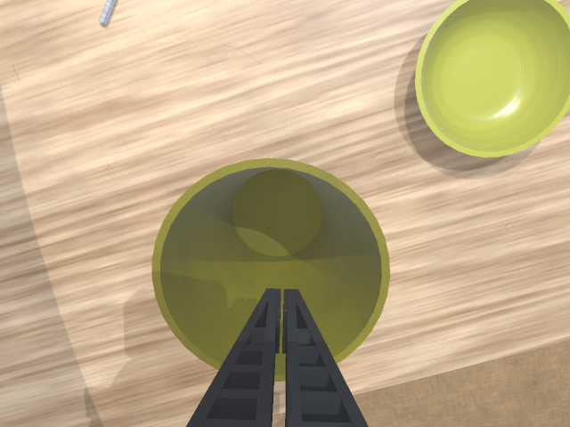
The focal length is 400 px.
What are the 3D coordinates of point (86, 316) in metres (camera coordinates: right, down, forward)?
(-0.131, 0.068, 0.266)

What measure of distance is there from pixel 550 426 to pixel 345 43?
1.198 meters

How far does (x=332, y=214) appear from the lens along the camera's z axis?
0.707ft

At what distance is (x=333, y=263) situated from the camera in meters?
0.204

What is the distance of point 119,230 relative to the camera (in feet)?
0.827

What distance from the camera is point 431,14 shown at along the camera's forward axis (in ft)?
0.731

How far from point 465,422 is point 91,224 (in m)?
1.091

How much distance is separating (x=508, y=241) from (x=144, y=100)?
238mm

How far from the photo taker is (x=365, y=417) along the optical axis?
3.326 ft

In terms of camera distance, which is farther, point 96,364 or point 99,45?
point 96,364

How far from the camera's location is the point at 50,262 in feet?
0.844

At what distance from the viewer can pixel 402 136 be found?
23.8 cm

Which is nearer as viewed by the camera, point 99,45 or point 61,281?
point 99,45

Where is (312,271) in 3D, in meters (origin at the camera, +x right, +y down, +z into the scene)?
(0.015, 0.032, 0.218)

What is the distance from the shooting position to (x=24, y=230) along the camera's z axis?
25.2 cm

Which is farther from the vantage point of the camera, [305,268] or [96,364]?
[96,364]

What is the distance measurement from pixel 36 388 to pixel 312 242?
0.714 ft

